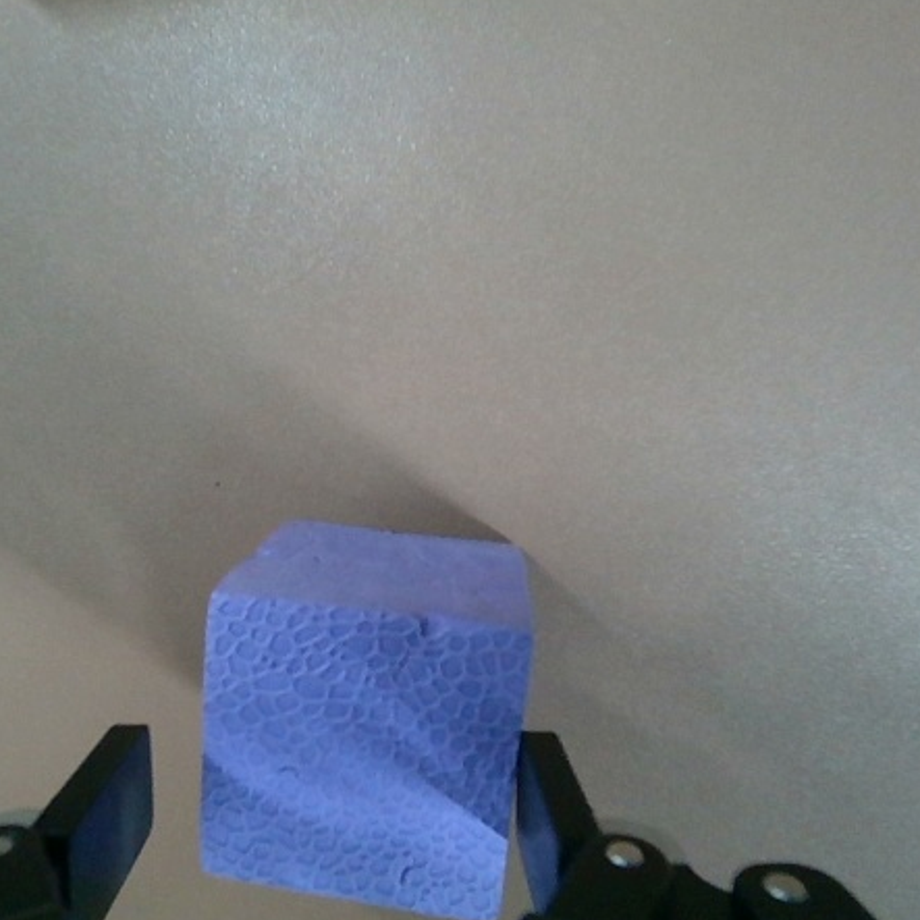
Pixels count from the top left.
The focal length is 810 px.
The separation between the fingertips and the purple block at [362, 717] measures 2.7cm.
